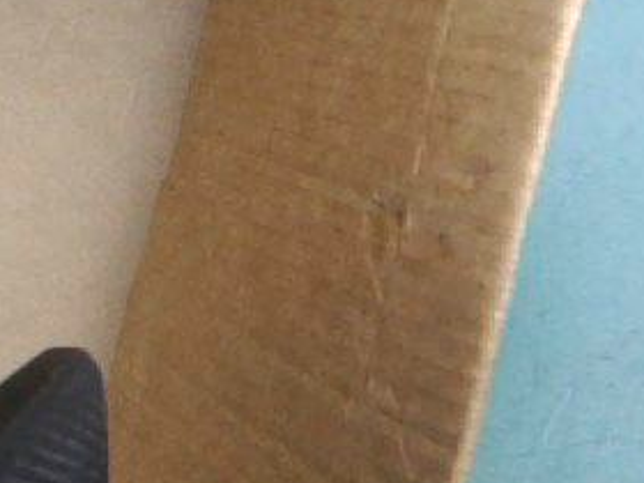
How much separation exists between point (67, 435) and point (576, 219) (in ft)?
0.564

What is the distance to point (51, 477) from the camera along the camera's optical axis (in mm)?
109

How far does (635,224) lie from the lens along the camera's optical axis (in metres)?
0.261

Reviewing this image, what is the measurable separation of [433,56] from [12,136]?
0.131 metres

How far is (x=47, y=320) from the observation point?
0.264 meters

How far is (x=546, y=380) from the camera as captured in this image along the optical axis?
0.265m

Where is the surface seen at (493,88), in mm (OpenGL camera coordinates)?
(23, 20, -149)

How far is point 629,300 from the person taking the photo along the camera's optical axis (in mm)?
263

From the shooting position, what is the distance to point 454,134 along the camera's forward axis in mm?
155

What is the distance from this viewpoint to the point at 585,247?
0.262 metres

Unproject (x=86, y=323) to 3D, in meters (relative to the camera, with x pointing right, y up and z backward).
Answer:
(-0.053, -0.018, -0.264)

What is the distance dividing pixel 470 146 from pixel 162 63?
0.123m

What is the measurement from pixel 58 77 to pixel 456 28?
12.9cm

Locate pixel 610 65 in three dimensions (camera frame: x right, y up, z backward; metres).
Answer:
(0.067, 0.041, -0.257)

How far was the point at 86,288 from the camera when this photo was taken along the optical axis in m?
0.263

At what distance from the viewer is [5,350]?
26.5cm
